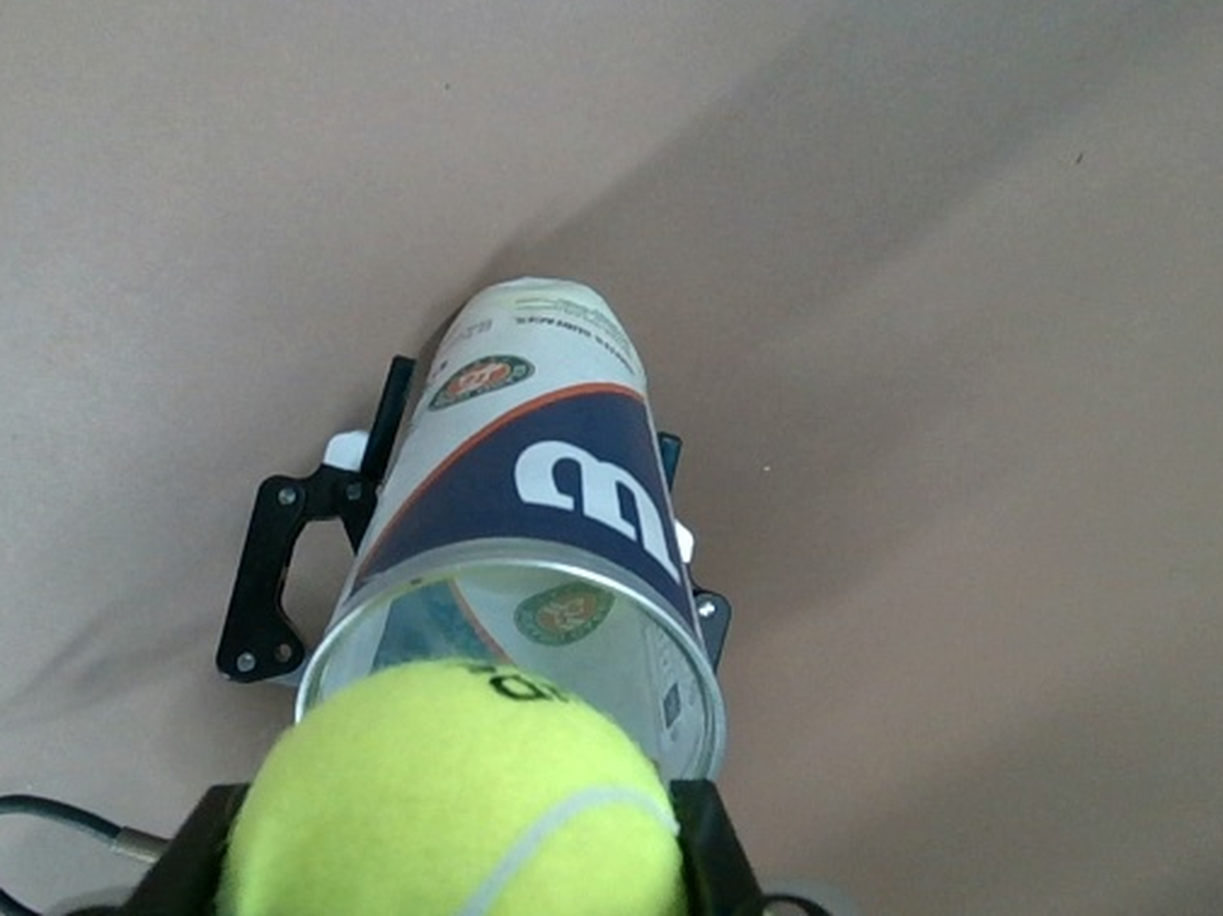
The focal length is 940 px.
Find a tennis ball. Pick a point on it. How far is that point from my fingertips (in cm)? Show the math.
Where the fingertips would meet: pixel (462, 815), depth ≈ 16.4 cm
Tennis ball: pixel (451, 876), depth ≈ 10.9 cm
Forward = object depth - fingertip depth = 10.9 - 16.4 = -5.5 cm
Right of the fingertips ≈ 0.2 cm
Down from the fingertips ≈ -1.3 cm
Straight-line distance = √(forward² + right² + down²) = √((-5.5)² + 0.2² + (-1.3)²) = 5.7 cm
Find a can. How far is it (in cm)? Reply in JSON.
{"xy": [521, 544], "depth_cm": 16.2}
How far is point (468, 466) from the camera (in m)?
0.193
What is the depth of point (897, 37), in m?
0.308
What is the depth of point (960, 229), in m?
0.337
